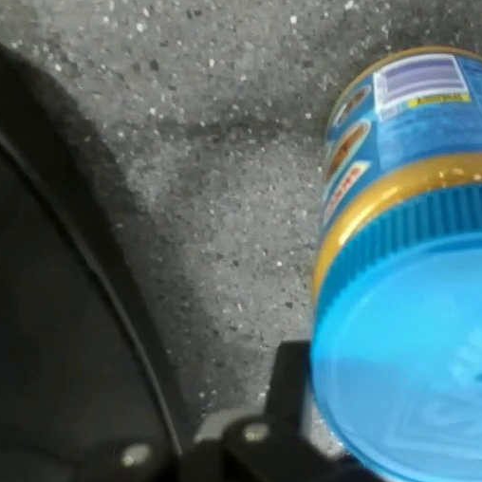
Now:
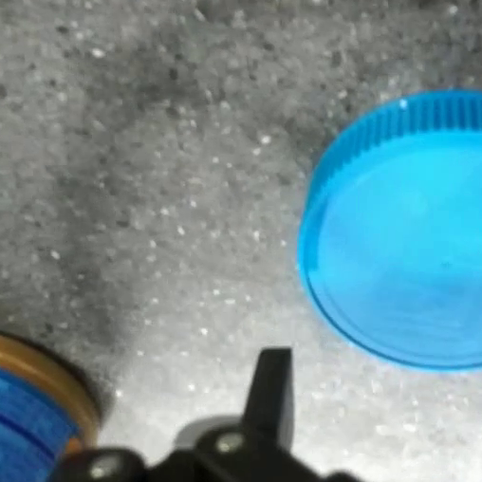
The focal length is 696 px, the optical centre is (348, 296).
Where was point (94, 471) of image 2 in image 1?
on the gripper
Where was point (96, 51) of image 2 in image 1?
out of view
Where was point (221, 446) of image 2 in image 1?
on the gripper
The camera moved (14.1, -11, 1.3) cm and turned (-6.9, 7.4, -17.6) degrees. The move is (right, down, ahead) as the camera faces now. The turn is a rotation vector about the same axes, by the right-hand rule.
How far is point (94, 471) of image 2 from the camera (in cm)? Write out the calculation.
Same point in image 1: it moves with the camera, so can't triangulate
Depth by eye: about 10.4 cm
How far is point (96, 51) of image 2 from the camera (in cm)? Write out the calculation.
Same point in image 1: out of view, so can't triangulate
Depth by eye: about 15.5 cm
